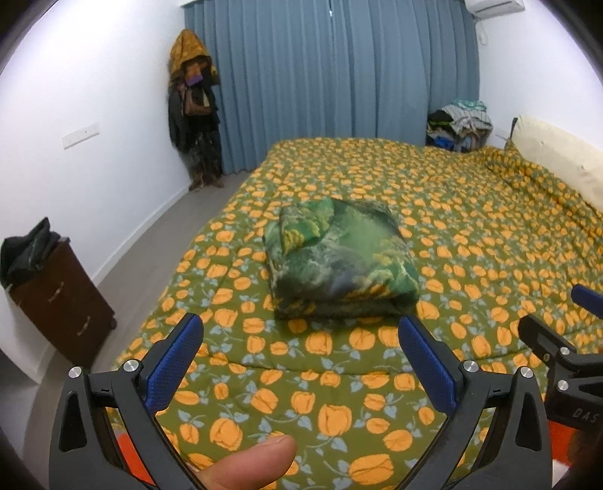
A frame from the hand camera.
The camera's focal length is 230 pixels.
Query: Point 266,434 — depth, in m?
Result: 0.23 m
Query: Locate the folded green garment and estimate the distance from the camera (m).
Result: 338,261, 0.36 m
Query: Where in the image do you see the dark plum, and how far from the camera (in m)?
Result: I don't see the dark plum anywhere in the frame.
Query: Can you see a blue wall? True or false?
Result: false
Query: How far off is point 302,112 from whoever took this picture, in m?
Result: 2.12 m
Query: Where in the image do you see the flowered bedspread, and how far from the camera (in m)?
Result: 471,210, 0.73 m
